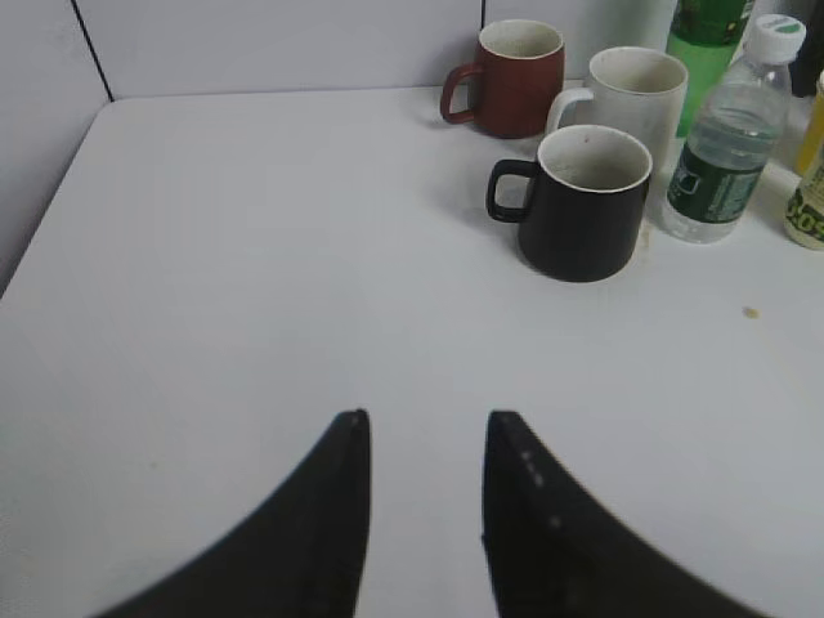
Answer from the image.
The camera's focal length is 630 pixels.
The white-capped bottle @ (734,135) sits 41.8 cm from the gripper's fingertips.
